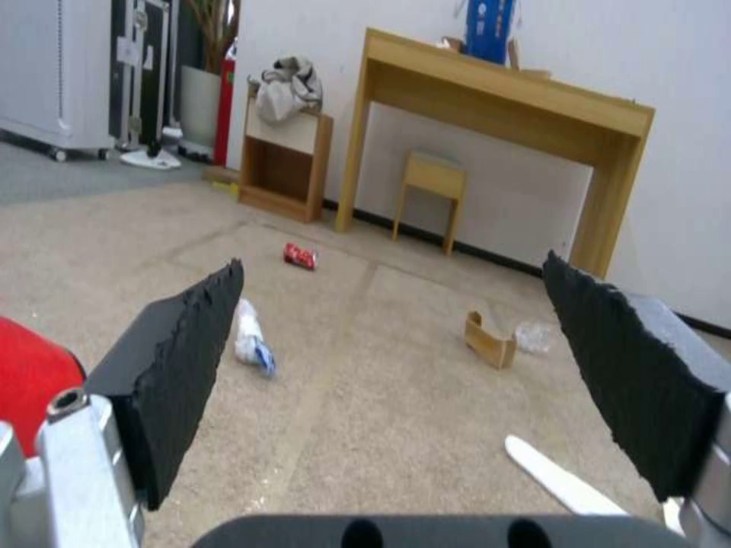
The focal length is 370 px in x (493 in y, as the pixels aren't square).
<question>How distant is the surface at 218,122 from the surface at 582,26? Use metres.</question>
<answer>~2.344 metres</answer>
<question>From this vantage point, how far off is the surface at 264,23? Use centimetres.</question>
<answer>Its depth is about 234.3 centimetres.</answer>
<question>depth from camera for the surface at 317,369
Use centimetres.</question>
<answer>Approximately 86.2 centimetres.</answer>
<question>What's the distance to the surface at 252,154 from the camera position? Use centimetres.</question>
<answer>202.0 centimetres from the camera.</answer>
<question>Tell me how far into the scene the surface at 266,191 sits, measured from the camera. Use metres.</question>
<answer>Somewhere near 1.998 metres.</answer>
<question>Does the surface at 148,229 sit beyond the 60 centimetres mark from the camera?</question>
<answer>yes</answer>
